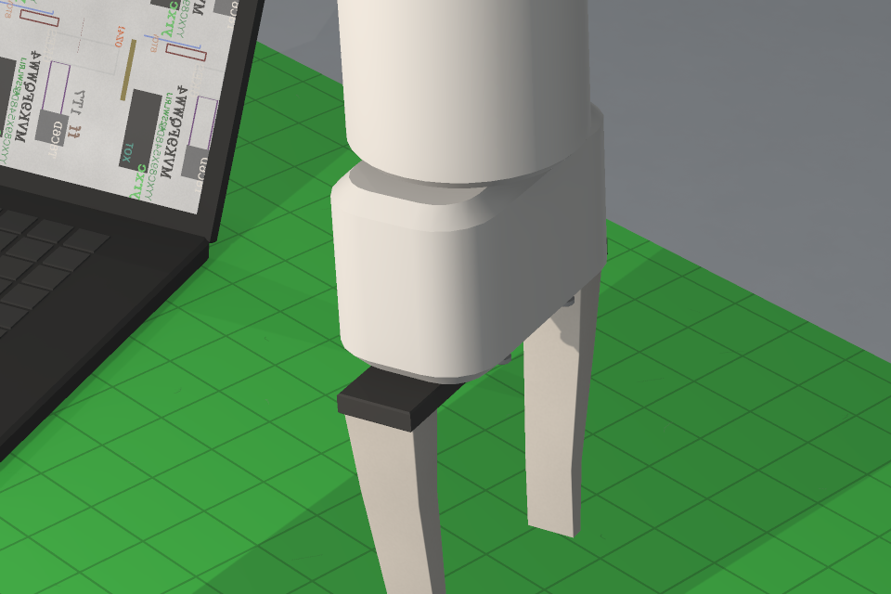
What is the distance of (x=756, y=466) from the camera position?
1387 millimetres

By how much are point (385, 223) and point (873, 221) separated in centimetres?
220.1

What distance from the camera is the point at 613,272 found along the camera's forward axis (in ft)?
5.000

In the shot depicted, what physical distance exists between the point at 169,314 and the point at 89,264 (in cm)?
4.5

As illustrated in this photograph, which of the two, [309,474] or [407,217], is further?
[309,474]

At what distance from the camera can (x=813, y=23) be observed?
10.923ft

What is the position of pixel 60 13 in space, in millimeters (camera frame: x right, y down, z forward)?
(-181, -133, 1531)

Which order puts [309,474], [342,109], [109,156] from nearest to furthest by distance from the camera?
[309,474] < [109,156] < [342,109]

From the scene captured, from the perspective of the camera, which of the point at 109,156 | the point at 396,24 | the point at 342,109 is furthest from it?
the point at 342,109

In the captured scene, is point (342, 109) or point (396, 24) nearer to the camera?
point (396, 24)

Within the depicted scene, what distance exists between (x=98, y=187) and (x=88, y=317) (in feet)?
0.338

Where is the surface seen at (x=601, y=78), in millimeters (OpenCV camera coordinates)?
(154, -215, 3202)

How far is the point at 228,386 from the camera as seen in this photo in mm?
1424

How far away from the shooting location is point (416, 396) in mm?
828

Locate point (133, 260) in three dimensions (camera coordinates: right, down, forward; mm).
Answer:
(-143, -17, 1491)

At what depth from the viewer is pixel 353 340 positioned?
0.835 meters

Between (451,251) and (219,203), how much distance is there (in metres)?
0.713

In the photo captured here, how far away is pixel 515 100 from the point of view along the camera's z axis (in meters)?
0.802

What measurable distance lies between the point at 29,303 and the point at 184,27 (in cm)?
15.5

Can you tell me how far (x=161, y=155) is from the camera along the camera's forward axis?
151.7cm

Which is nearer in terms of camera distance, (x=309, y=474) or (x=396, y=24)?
(x=396, y=24)

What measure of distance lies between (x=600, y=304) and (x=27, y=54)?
11.67 inches

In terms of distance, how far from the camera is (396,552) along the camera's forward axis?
85.7 centimetres
